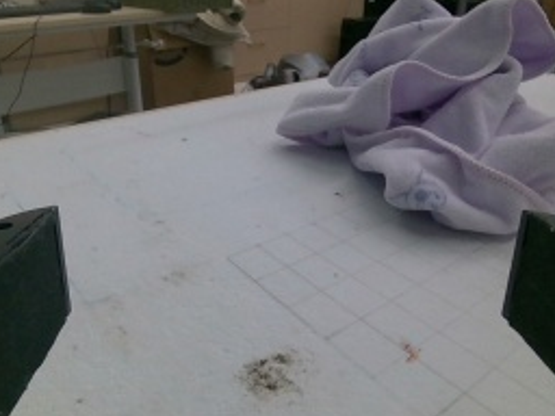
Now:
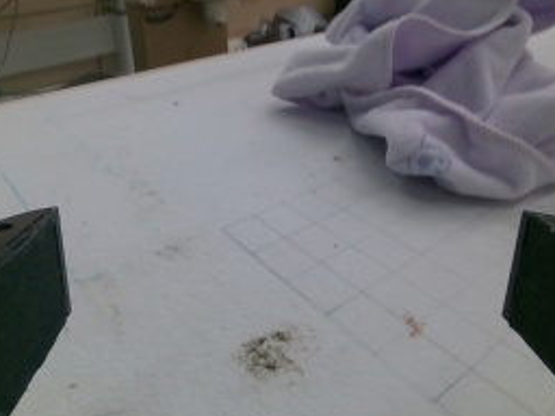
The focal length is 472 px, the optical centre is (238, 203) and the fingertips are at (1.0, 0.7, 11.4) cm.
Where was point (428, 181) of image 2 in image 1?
[425, 216]
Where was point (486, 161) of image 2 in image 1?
[480, 197]
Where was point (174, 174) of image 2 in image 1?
[181, 205]
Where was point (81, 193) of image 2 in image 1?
[91, 221]
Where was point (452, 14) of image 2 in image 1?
[447, 60]
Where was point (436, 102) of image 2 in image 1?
[432, 142]
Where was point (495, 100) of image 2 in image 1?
[489, 141]
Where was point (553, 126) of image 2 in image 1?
[543, 165]
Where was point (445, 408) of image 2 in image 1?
out of view
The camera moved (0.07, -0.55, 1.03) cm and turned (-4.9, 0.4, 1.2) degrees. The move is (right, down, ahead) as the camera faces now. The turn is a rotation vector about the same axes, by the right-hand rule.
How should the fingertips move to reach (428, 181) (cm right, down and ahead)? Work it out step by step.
In image 1: (425, 216)
Lens distortion: small
With the camera's turn undone = (425, 216) rotated by (4.9, -0.4, -1.2) degrees = (421, 172)
Parallax in y = 172 - 181 = -9 px, too small to triangulate
Depth by eye ≈ 26.3 cm
Right of the camera = (x - centre x) * depth / focal length = (428 - 238) * 26.3 / 472 = 10.6 cm
Down from the camera = (y - centre y) * depth / focal length = (181 - 203) * 26.3 / 472 = -1.2 cm
From the fingertips = (right, down, depth) - fingertips = (10.6, -1.2, 26.3) - (1.0, 0.7, 11.4) = (9.6, -1.9, 14.9) cm
Between the fingers? no
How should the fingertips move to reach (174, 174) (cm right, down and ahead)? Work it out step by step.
In image 1: (181, 205)
Lens distortion: small
With the camera's turn undone = (181, 205) rotated by (4.9, -0.4, -1.2) degrees = (177, 166)
Parallax in y = 166 - 174 = -8 px, too small to triangulate
Depth by eye ≈ 27.9 cm
Right of the camera = (x - centre x) * depth / focal length = (174 - 238) * 27.9 / 472 = -3.8 cm
Down from the camera = (y - centre y) * depth / focal length = (174 - 203) * 27.9 / 472 = -1.7 cm
From the fingertips = (right, down, depth) - fingertips = (-3.8, -1.7, 27.9) - (1.0, 0.7, 11.4) = (-4.8, -2.4, 16.5) cm
Between the fingers? no
